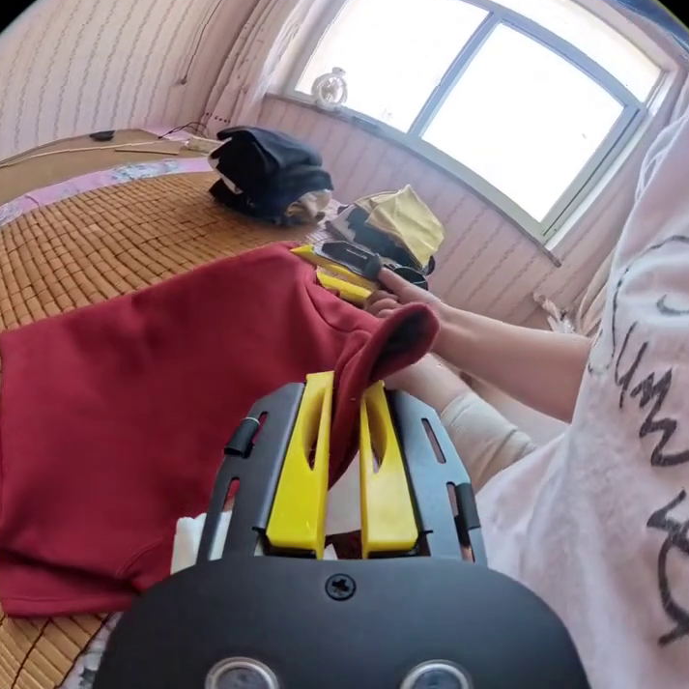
Prompt: What distance is there between the spot at pixel x=453, y=285 and the spot at pixel x=557, y=305? I need it in centimeters. Round it.
Response: Best guess: 59 centimetres.

Prompt: Estimate the distance that separates the spot at pixel x=243, y=246 and the spot at pixel x=485, y=177. I need it in centimeters. Round it.
Response: Best guess: 135 centimetres.

Prompt: What's the distance from my viewpoint to the spot at pixel x=557, y=305? I need it in centimeters. Round it.
Response: Somewhere near 121 centimetres.

Prompt: What's the range from the camera to the spot at pixel x=453, y=285? I need it in centimeters. Round it.
Response: About 140 centimetres.

